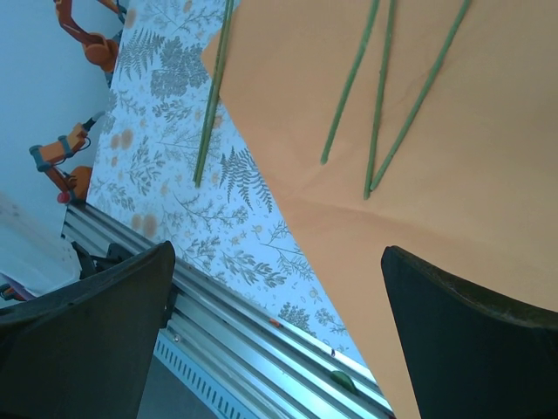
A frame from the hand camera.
The estimated depth of the surface at column 219, row 312 from the camera is 46 cm.
Straight-line distance, the tablecloth @ column 201, row 219 to the surface at column 45, row 363: 43 cm.
Comparing how far the surface at column 190, row 332 and the surface at column 173, row 53 are from the camera, the nearer is the surface at column 190, row 332.
From the viewpoint of this photo, the tablecloth @ column 201, row 219 is 49 cm away.
